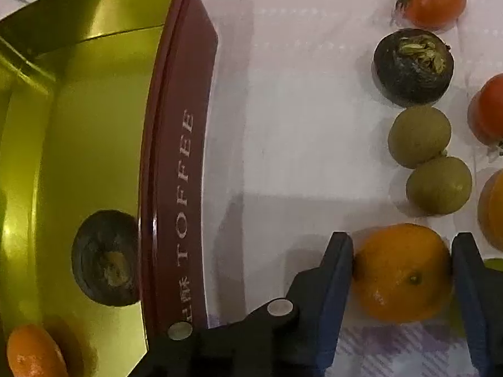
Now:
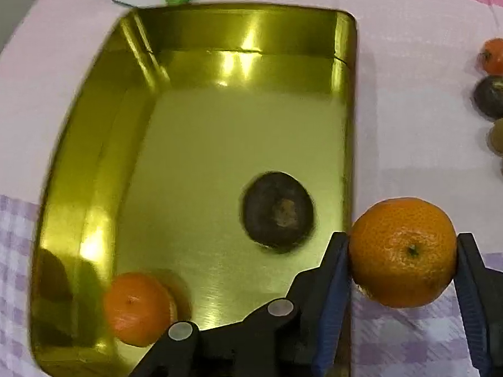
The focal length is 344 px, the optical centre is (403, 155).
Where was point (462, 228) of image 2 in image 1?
hidden
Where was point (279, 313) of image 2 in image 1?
on the gripper
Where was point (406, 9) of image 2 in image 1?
out of view
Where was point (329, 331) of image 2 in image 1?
on the gripper
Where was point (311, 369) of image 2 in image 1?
on the gripper
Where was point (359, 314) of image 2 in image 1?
out of view
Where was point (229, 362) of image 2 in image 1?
on the gripper
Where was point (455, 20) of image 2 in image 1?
out of view
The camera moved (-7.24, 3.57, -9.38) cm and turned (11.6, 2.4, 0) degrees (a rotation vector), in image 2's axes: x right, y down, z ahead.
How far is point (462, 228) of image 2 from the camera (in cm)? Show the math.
In image 1: hidden, so can't triangulate
Depth by eye ≈ 20.8 cm
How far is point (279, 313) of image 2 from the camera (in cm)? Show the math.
In image 1: it moves with the camera, so can't triangulate
Depth by eye ≈ 7.2 cm
